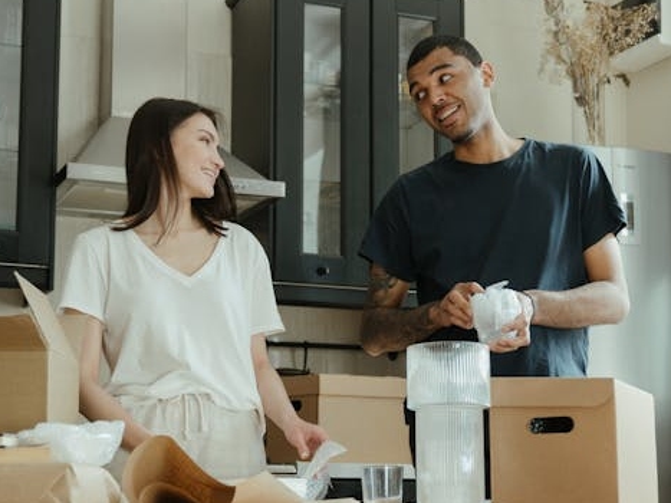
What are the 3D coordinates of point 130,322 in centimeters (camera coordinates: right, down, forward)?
(-32, 11, 218)

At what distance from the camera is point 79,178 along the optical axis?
3.67 m

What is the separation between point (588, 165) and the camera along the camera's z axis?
104 inches

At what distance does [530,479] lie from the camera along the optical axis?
1.90 m

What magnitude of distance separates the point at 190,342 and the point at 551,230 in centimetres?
77

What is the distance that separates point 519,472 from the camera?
190 cm

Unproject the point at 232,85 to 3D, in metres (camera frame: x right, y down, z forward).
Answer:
(-0.33, -0.53, 4.40)

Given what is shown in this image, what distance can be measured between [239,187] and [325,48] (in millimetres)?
618

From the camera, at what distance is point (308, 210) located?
4.10m

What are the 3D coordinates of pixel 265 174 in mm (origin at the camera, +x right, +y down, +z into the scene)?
(-208, -227, 4093)

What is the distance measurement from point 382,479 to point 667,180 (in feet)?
9.24

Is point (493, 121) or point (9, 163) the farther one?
point (9, 163)

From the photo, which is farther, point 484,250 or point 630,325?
point 630,325

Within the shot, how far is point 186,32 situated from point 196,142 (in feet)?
6.36

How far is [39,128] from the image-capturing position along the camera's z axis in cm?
386

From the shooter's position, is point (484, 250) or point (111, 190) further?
point (111, 190)

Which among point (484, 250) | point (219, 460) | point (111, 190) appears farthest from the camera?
point (111, 190)

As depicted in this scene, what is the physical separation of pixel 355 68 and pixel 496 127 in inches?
60.0

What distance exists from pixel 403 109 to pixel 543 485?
2.50 metres

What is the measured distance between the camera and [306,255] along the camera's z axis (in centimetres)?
404

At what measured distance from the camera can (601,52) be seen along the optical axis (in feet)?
14.5

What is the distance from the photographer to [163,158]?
236 cm

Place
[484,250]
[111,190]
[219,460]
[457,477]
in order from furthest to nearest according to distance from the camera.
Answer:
1. [111,190]
2. [484,250]
3. [219,460]
4. [457,477]
